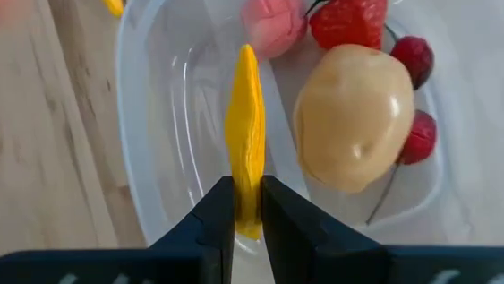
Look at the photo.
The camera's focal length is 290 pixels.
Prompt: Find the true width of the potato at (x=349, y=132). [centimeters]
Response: about 4.3 cm

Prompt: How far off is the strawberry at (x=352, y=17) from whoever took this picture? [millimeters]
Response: about 116 mm

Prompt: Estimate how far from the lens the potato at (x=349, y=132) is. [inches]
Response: about 4.1 in

